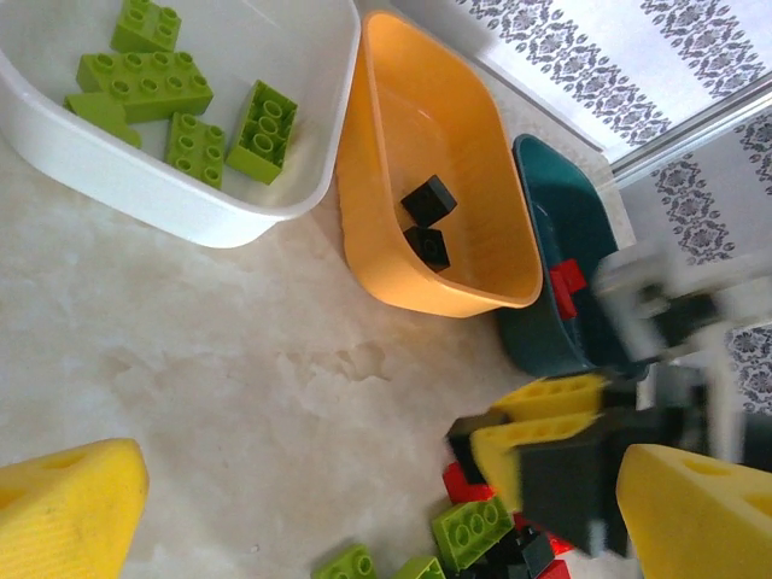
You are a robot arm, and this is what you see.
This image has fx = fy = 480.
Q1. Quick one: is the lime green brick at column 157, row 85 under 8 cm wide? Reply YES or NO.
A1. YES

Q2. Compare the depth of the lime green brick at column 157, row 85 and the white tray at column 296, row 45; which is closer to the camera?
A2. the lime green brick

Q3. Depth estimate for the dark teal tray at column 545, row 344, please. No need to be exact.
A3. about 38 cm

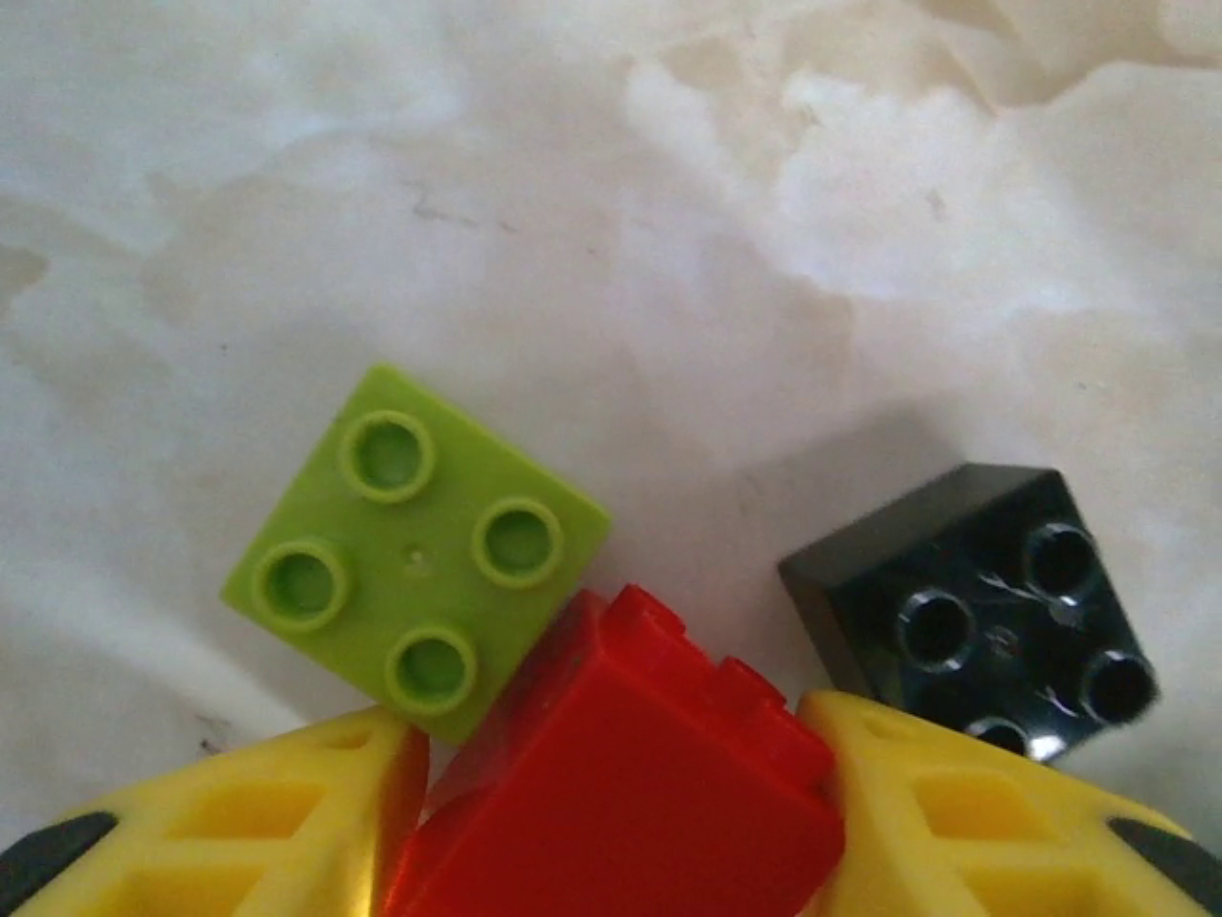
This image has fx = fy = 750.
Q4. Depth estimate for the red lego, please. No need to be exact.
A4. about 7 cm

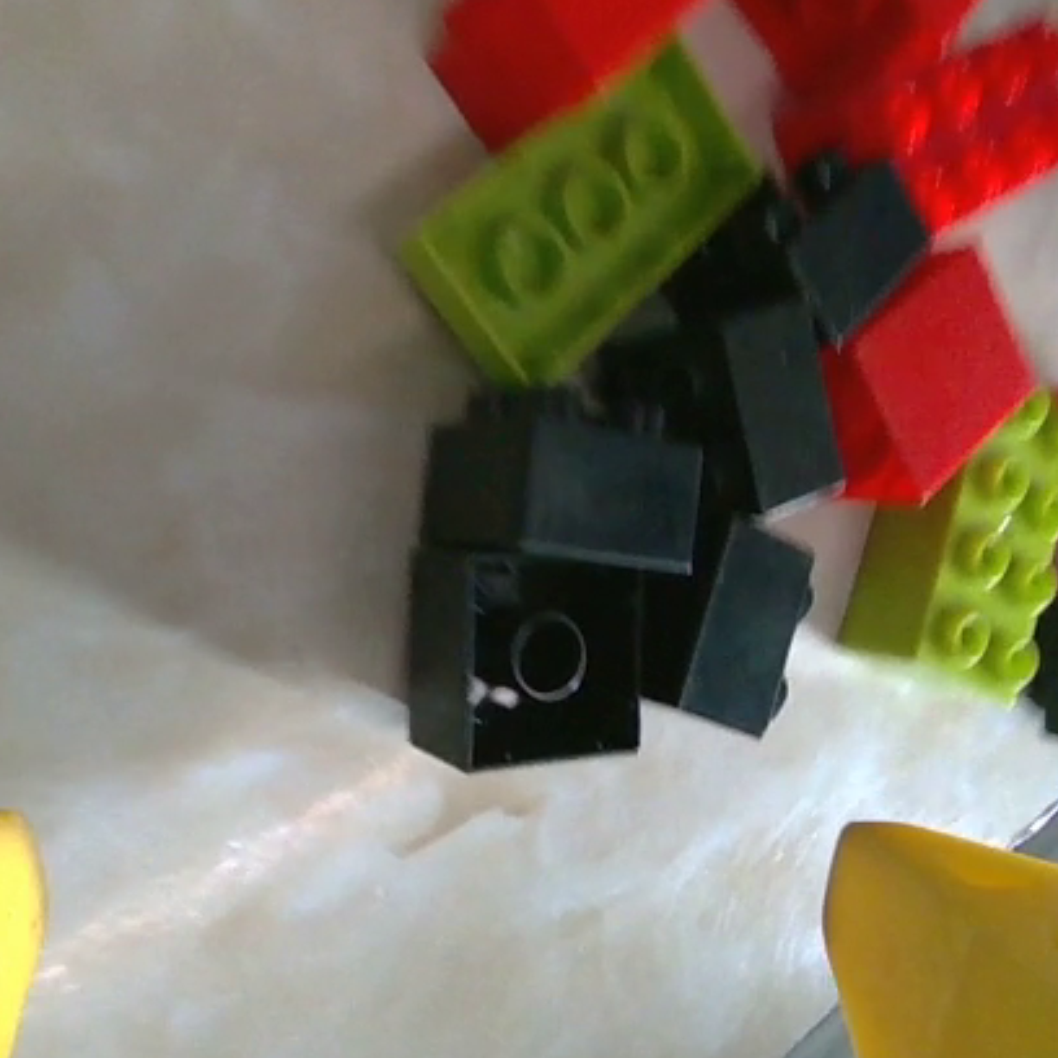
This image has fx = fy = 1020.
Q5. Depth estimate for the red lego at column 981, row 120, please. No need to be exact.
A5. about 19 cm

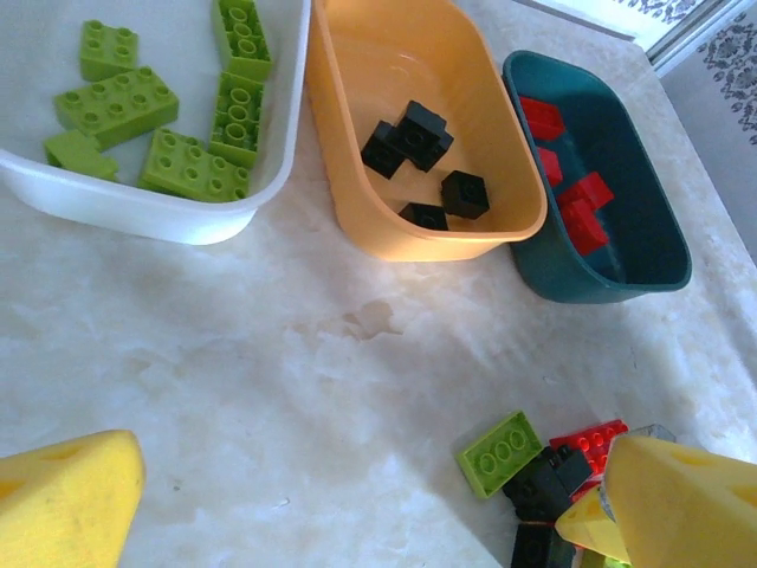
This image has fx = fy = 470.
Q6. Depth estimate for the white tray at column 40, row 30, please. No need to be exact.
A6. about 29 cm

